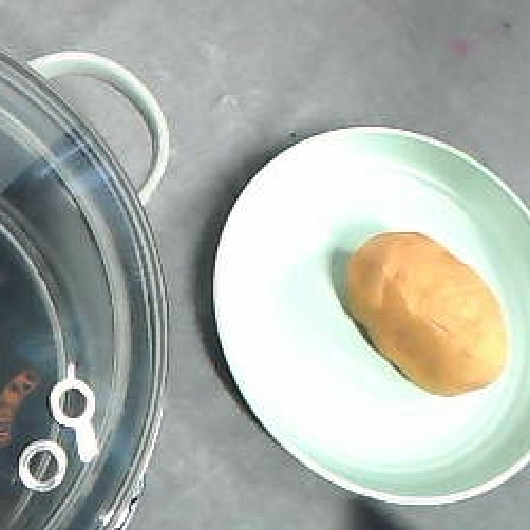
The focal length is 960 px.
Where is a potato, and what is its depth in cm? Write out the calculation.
Position in the image: (431, 317)
Edge pixels: (361, 246), (494, 379)
Apparent size = √((494 − 361)² + (379 − 246)²) = 188 px
True size ≈ 9.3 cm
Depth = focal length × true size ÷ apparent size = 960 × 9.3 ÷ 188 = 47.5 cm
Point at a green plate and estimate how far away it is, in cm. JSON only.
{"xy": [385, 440], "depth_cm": 50.2}
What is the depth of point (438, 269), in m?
0.479
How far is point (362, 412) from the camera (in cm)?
50.3
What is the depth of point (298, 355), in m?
0.504
